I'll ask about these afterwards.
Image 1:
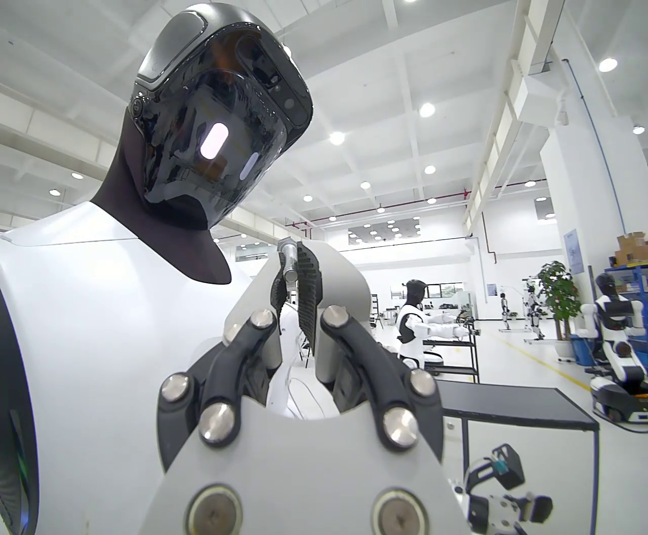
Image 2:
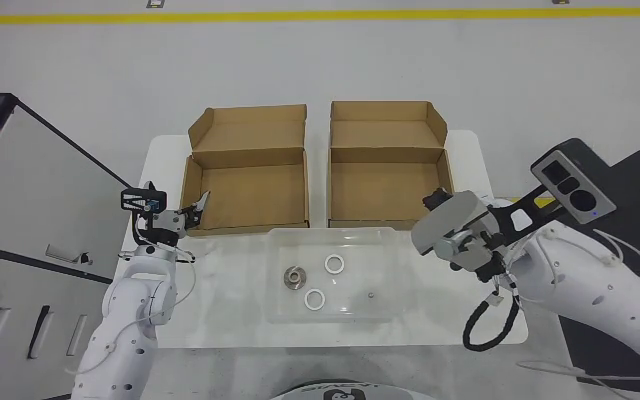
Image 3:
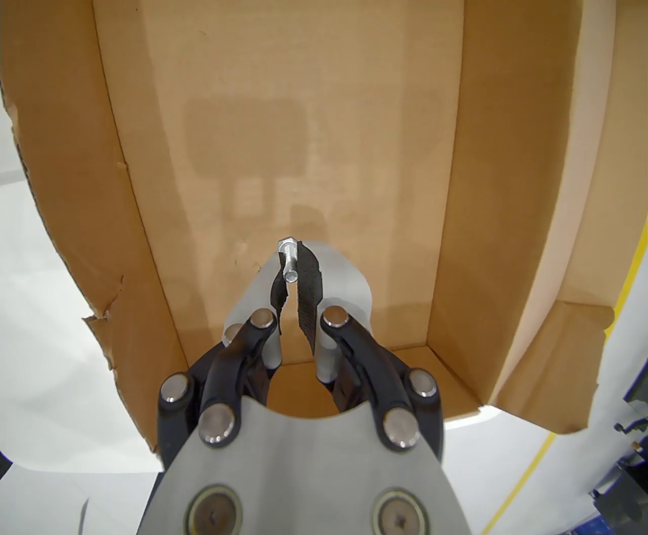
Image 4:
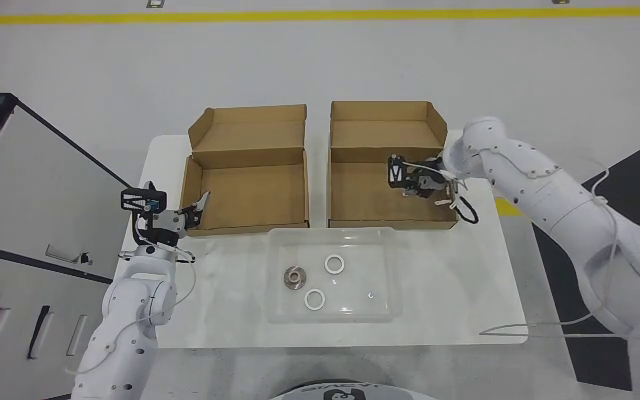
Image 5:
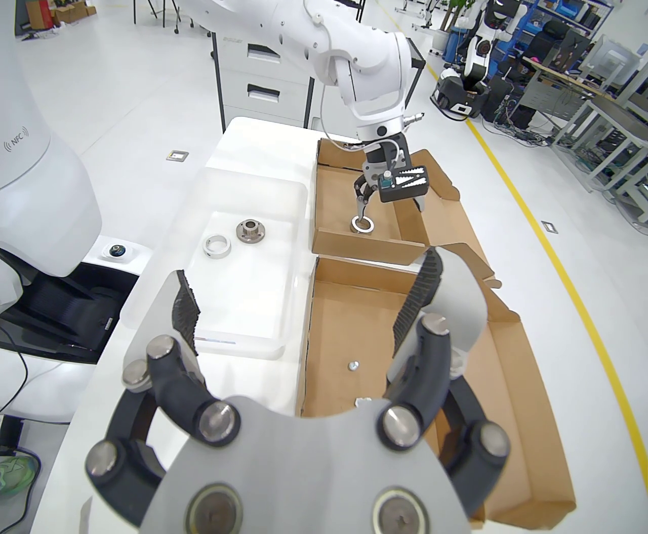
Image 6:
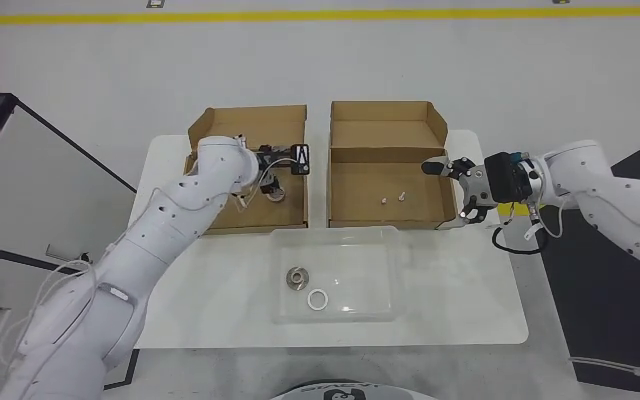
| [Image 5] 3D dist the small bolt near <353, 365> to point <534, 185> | 3.10 m |
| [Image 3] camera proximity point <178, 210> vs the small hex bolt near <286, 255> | The small hex bolt near <286, 255> |
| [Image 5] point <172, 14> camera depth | 3.67 m |
